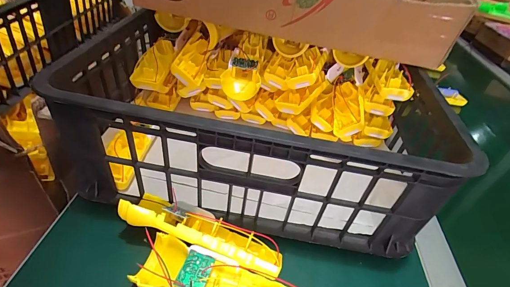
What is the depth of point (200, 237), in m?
0.27
